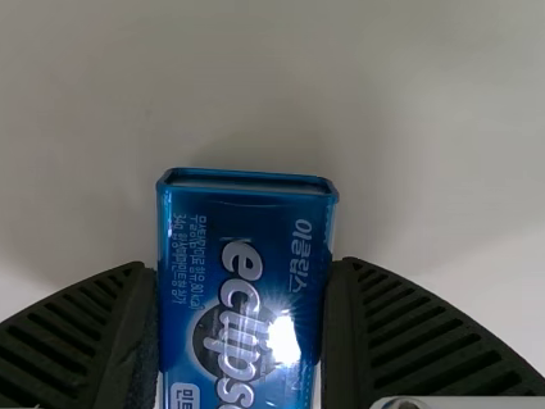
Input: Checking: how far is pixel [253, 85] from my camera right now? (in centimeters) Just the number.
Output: 11.6
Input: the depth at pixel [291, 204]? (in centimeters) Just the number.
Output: 10.8
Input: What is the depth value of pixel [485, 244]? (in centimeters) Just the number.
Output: 13.5
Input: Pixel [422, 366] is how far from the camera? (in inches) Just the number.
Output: 3.4
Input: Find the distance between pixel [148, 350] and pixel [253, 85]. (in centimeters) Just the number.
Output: 6.3
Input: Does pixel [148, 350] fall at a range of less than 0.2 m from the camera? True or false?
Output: true
